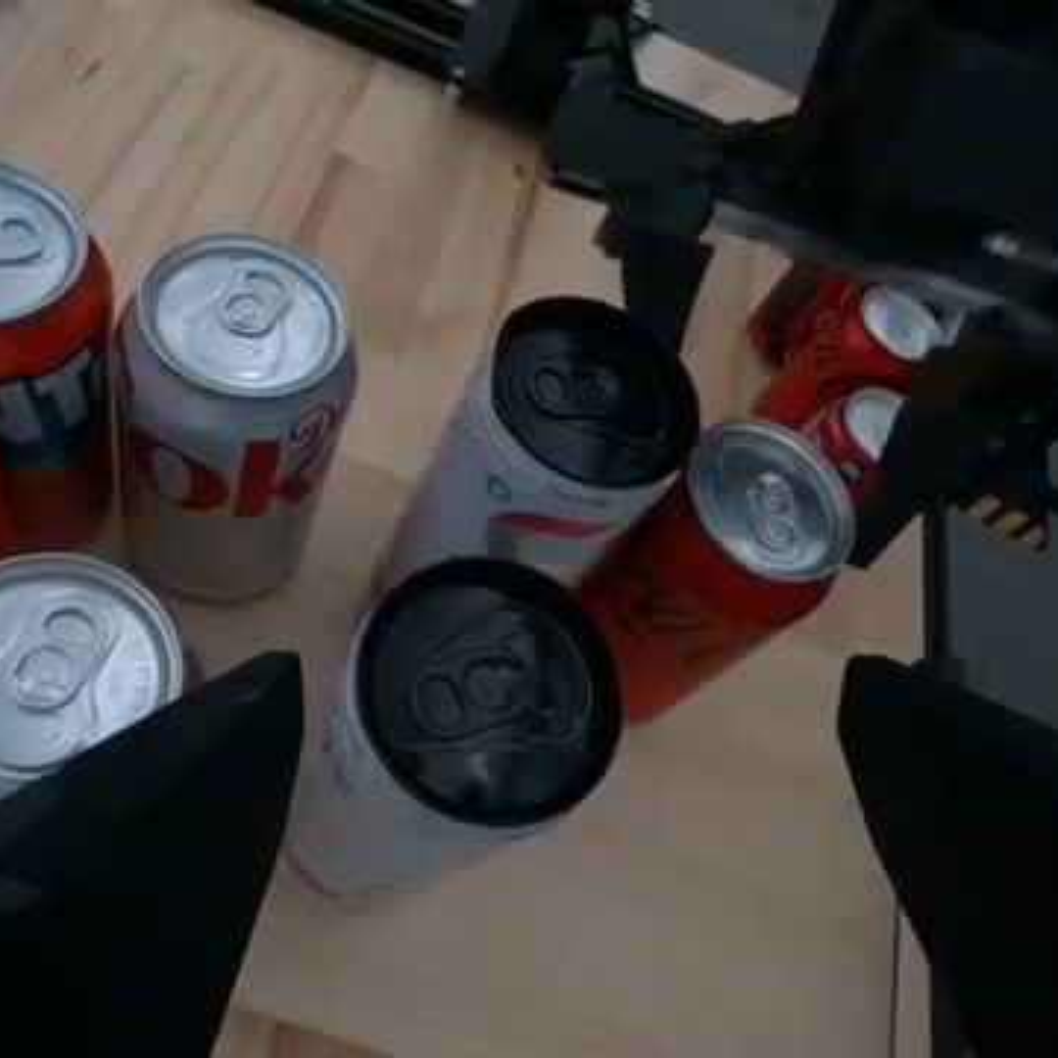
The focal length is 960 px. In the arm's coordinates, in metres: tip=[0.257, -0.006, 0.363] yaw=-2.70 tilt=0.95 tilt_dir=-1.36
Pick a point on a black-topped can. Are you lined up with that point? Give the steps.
Black-topped can: at (465, 750)
Where the gripper would land, going straight down: (306, 975)
Gap right in the picture ≈ 0.006 m
Gap up in the picture ≈ 0.019 m
Picture right, in the arm's axes = (cos(yaw), sin(yaw)) = (cos(-2.70), sin(-2.70)) = (-0.904, -0.427)
Picture up, in the arm's axes = (-sin(yaw), cos(yaw)) = (0.427, -0.904)
Move = gap right × picture right + gap up × picture up = 0.006 × (-0.904, -0.427) + 0.019 × (0.427, -0.904) = (0.003, -0.020) m
Goal = tip + move = (0.257, -0.006) + (0.003, -0.020) = (0.260, -0.026) m
Length of the move = √(0.003² + (-0.020)²) = 0.02022 m
Lined up (within 0.02 m)? 0.02022 ≥ 0.02, so no
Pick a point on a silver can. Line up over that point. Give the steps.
Silver can: at (48, 656)
Where the gripper would land, going straight down: (306, 975)
Gap right in the picture ≈ -0.074 m
Gap up in the picture ≈ 0.038 m
Picture right, in the arm's axes = (cos(yaw), sin(yaw)) = (cos(-2.70), sin(-2.70)) = (-0.904, -0.427)
Picture up, in the arm's axes = (-sin(yaw), cos(yaw)) = (0.427, -0.904)
Move = gap right × picture right + gap up × picture up = -0.074 × (-0.904, -0.427) + 0.038 × (0.427, -0.904) = (0.083, -0.003) m
Goal = tip + move = (0.257, -0.006) + (0.083, -0.003) = (0.340, -0.009) m
Length of the move = √(0.083² + (-0.003)²) = 0.083 m
Lined up before the move (within 0.02 m)? 0.083 ≥ 0.02, so no
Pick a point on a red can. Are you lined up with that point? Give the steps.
Red can: at (727, 562)
Where the gripper would land, going straight down: (306, 975)
Gap right in the picture ≈ 0.083 m
Gap up in the picture ≈ 0.087 m
Picture right, in the arm's axes = (cos(yaw), sin(yaw)) = (cos(-2.70), sin(-2.70)) = (-0.904, -0.427)
Picture up, in the arm's axes = (-sin(yaw), cos(yaw)) = (0.427, -0.904)
Move = gap right × picture right + gap up × picture up = 0.083 × (-0.904, -0.427) + 0.087 × (0.427, -0.904) = (-0.038, -0.114) m
Goal = tip + move = (0.257, -0.006) + (-0.038, -0.114) = (0.219, -0.120) m
Length of the move = √((-0.038)² + (-0.114)²) = 0.120 m
Lined up (within 0.02 m)? 0.120 ≥ 0.02, so no
